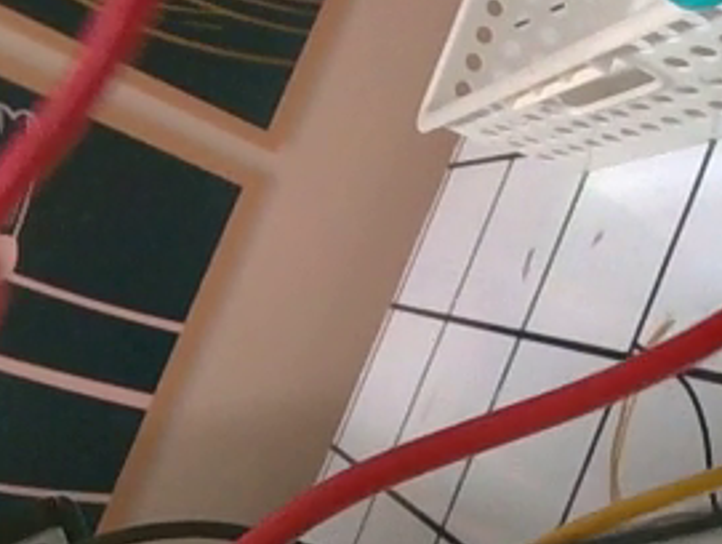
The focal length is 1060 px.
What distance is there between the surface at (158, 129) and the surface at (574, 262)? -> 360mm
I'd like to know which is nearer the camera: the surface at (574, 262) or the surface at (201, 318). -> the surface at (574, 262)
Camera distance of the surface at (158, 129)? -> 733mm
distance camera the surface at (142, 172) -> 730mm
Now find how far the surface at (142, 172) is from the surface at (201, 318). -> 108mm
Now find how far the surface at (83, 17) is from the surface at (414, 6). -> 233mm
